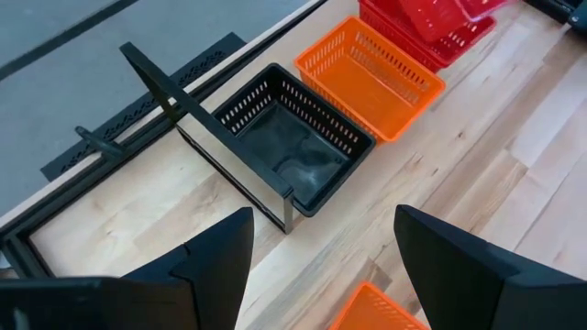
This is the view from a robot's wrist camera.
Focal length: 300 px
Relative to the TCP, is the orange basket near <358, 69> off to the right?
yes
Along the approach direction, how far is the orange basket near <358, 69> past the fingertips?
approx. 0.359 meters
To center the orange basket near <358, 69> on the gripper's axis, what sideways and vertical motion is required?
right 0.078 meters and up 0.044 meters
